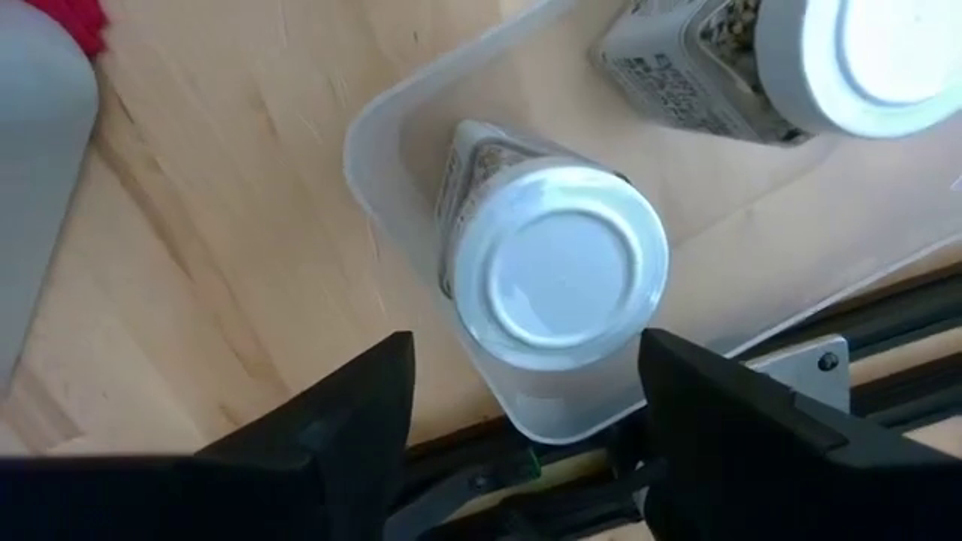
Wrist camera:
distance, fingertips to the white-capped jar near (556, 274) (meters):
0.022
